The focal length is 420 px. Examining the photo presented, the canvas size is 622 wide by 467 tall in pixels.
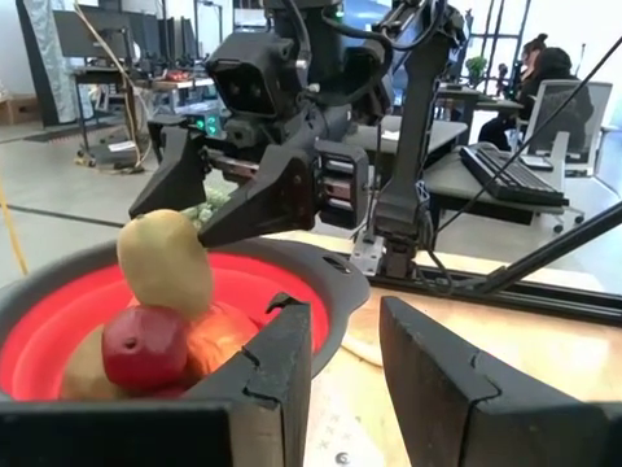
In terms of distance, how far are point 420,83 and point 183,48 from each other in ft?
17.427

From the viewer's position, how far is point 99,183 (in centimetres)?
383.6

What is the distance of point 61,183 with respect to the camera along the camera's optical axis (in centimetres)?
376.8

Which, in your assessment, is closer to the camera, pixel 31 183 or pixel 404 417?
pixel 404 417

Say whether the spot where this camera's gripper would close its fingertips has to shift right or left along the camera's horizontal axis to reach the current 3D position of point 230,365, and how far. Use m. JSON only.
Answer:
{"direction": "left", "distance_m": 0.022}

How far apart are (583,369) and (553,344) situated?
0.169 feet

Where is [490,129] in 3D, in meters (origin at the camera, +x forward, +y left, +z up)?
(3.540, -1.503, 0.876)

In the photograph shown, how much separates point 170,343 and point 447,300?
1.817ft

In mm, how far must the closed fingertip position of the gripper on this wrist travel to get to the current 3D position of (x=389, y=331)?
18

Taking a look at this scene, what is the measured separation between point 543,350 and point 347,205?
0.460m

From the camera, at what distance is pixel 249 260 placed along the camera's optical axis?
327 millimetres

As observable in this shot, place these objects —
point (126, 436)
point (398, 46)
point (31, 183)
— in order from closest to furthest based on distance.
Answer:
point (126, 436) → point (398, 46) → point (31, 183)

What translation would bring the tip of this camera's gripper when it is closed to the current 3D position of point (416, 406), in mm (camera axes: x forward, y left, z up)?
(-31, -12, -13)

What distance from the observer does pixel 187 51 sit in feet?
17.038

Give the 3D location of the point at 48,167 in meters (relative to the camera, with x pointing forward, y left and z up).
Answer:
(4.153, 2.646, 0.660)

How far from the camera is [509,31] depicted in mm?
4457

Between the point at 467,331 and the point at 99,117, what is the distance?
5173 mm

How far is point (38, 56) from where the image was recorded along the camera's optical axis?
4.928m

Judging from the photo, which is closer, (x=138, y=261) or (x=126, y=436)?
(x=126, y=436)

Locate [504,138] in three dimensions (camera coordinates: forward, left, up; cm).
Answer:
(349.3, -160.1, 78.9)

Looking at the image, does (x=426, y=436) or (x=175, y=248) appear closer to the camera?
(x=426, y=436)

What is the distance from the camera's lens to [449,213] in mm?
1141

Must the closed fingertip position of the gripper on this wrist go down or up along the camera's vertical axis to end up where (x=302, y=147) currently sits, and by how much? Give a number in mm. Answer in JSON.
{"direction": "up", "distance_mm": 74}

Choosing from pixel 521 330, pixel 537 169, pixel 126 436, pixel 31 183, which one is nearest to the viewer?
pixel 126 436

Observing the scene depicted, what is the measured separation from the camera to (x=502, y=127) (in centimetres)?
348.2

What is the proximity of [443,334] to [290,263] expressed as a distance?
228 millimetres

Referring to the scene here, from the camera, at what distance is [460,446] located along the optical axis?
0.062 meters
